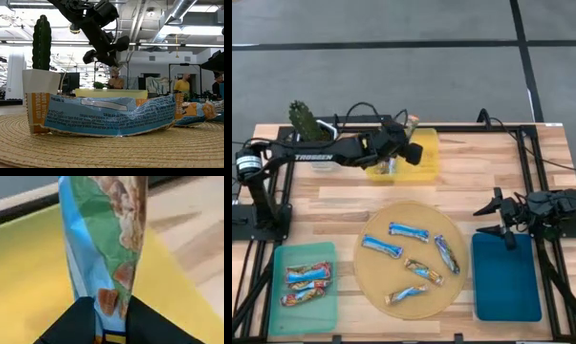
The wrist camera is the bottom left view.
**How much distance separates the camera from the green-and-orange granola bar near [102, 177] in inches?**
3.9

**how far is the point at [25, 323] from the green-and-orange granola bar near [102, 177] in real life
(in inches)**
7.5

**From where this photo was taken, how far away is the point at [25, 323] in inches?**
10.4

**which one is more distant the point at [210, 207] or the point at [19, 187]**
point at [19, 187]

